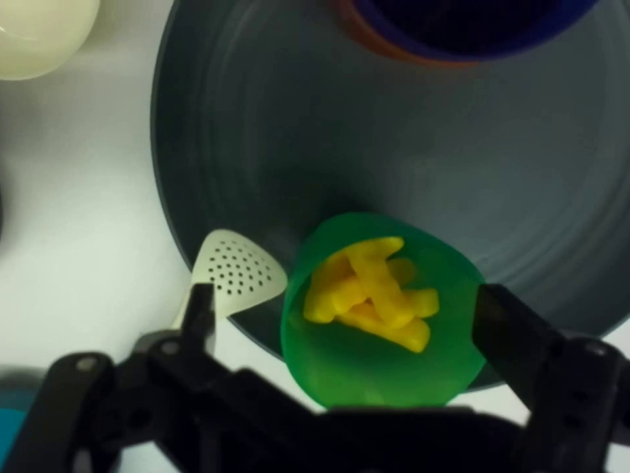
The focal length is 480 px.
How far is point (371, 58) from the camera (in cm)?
22.7
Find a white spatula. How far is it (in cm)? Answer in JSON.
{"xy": [237, 273], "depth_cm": 20.8}
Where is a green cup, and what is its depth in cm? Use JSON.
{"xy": [386, 380], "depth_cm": 20.9}
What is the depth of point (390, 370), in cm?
21.1
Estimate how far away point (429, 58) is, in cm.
13.5
